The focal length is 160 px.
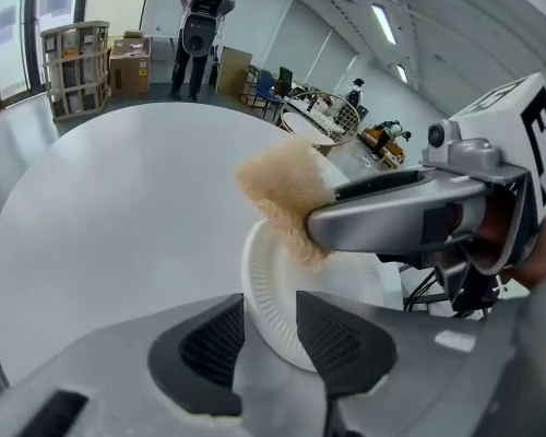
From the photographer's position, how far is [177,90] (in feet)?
5.971

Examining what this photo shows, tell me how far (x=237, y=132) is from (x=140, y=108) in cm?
16.8

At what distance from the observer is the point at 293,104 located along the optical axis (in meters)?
1.461

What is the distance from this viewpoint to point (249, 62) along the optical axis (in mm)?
2561

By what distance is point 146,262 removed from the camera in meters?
0.105

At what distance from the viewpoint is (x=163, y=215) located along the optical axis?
0.130 meters

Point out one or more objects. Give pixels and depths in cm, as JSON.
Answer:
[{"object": "round white table", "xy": [119, 232], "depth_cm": 10.4}]

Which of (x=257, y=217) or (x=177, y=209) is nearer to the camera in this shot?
(x=177, y=209)

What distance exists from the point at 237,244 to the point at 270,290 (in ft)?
0.166

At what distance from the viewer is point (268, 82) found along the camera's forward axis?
261.4 cm

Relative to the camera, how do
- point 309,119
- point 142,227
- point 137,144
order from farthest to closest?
1. point 309,119
2. point 137,144
3. point 142,227

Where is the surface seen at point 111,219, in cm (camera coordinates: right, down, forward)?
(-13.5, 0.1, 10.5)

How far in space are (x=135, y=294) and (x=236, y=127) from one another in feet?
0.910

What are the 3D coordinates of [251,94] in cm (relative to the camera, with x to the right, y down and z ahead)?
(-42.7, -259.7, 295.7)

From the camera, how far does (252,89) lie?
291.8cm

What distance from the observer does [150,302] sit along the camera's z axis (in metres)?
0.092

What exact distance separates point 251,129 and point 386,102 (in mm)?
6526

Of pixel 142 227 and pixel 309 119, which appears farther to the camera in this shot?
pixel 309 119
